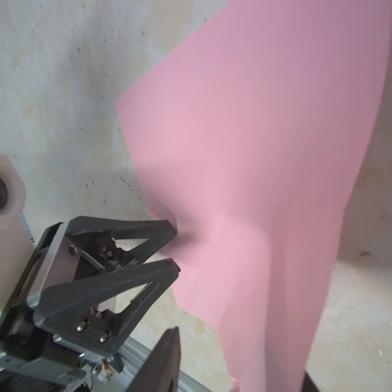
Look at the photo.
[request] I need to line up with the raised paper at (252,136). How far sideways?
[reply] 1.5 cm to the right.
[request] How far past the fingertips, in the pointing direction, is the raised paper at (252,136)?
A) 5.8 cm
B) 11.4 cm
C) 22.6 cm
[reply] A
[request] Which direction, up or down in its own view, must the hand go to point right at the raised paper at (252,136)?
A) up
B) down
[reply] A
